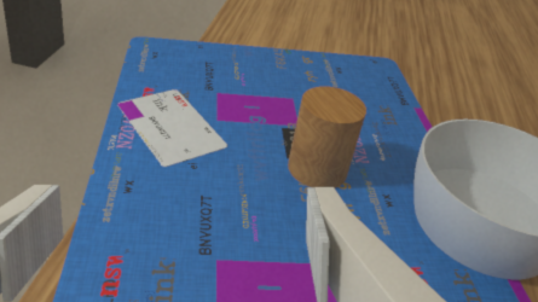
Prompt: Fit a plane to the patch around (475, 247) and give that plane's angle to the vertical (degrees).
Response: About 12 deg.

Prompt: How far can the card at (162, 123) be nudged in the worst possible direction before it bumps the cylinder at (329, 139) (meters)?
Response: About 0.05m.

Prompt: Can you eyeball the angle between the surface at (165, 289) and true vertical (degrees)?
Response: About 90 deg.

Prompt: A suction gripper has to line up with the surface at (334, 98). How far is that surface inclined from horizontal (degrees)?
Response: About 0 deg.

